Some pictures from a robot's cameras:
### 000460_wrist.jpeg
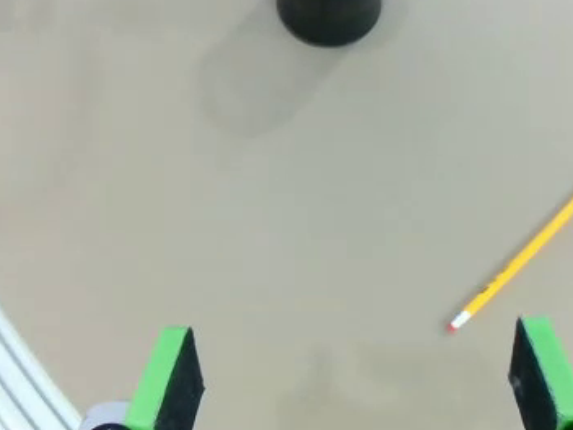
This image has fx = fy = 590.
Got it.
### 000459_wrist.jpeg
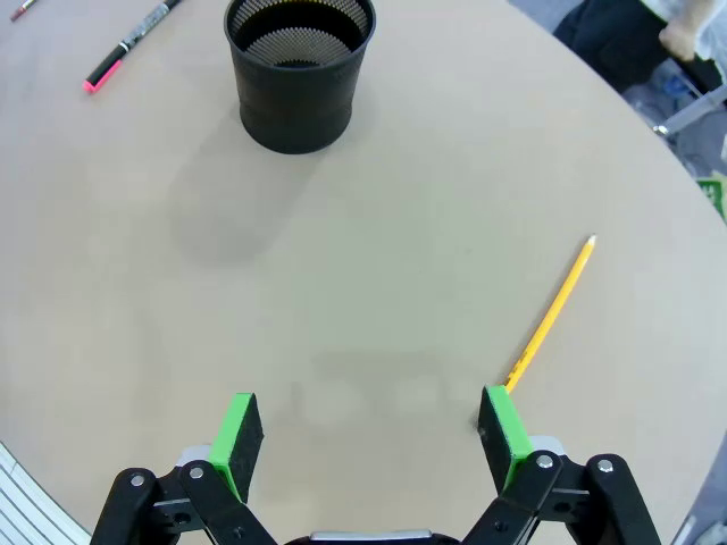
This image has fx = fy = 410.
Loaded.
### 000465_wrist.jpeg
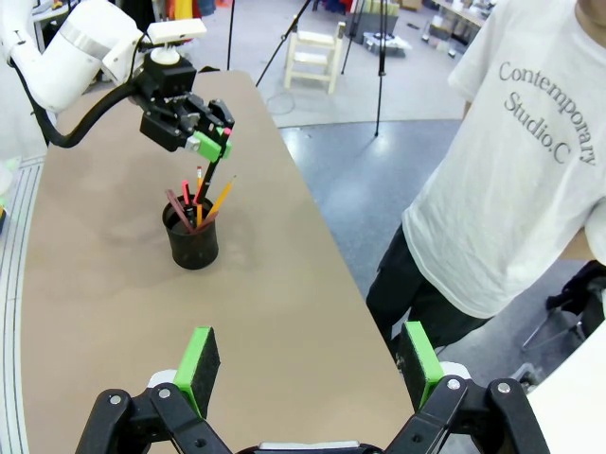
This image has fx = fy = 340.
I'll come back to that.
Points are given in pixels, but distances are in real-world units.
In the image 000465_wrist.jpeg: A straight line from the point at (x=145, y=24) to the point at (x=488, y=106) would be 1.827 meters long.
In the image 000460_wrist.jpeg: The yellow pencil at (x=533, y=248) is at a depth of 0.400 meters.
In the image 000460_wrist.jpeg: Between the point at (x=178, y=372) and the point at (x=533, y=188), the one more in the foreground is the point at (x=178, y=372).
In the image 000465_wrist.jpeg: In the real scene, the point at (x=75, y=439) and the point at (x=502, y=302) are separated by 0.819 meters, point to point.
